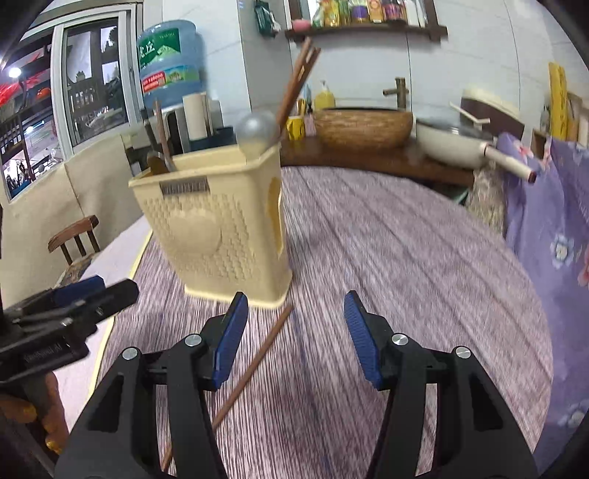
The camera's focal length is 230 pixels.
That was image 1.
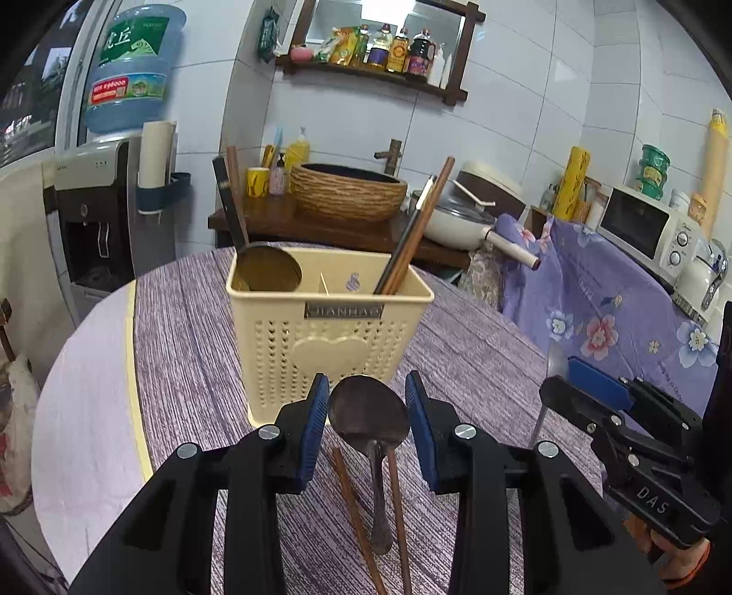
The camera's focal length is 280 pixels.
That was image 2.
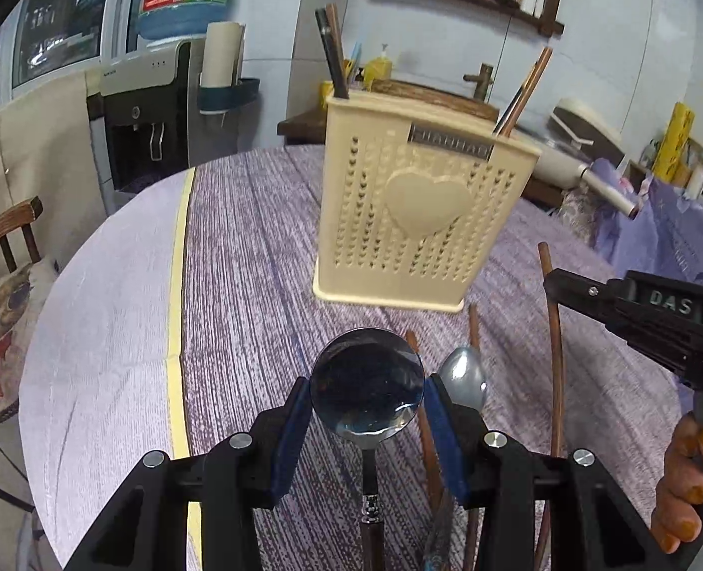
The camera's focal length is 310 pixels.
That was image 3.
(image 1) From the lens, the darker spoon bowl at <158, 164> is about 0.174 m away.
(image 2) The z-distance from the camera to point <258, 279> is 0.171 m.
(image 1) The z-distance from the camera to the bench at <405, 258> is 0.270 m.
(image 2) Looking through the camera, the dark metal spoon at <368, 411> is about 0.115 m away.
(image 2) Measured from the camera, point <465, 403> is 0.317 m away.
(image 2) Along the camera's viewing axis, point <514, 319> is 0.765 m out.
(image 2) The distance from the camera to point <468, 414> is 0.302 m.
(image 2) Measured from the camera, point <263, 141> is 0.946 m away.
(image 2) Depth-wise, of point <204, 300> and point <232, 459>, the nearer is point <232, 459>.
